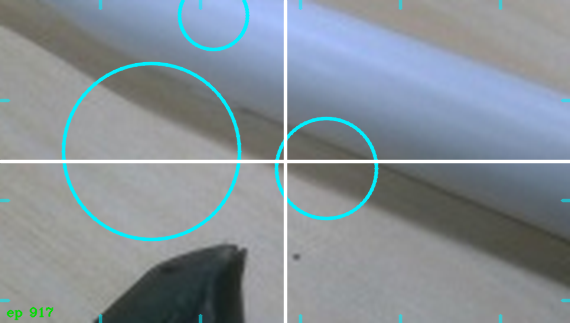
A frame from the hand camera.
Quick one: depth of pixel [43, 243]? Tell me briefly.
I'd say 15.2 centimetres.

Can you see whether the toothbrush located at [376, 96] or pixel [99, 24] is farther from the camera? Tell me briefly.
Pixel [99, 24], I'd say.

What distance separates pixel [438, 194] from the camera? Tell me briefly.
Close to 15.0 centimetres.

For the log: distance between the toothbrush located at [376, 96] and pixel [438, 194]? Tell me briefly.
Around 2.6 centimetres.

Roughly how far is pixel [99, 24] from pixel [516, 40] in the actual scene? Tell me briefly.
I'd say 9.5 centimetres.

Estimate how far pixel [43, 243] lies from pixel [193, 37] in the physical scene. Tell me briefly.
Best guess: 5.1 centimetres.

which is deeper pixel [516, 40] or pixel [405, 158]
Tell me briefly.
Pixel [516, 40] is further away.

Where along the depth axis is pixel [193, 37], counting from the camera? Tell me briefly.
15.5 centimetres, roughly.

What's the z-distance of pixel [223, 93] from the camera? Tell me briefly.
Somewhere near 15.8 centimetres.

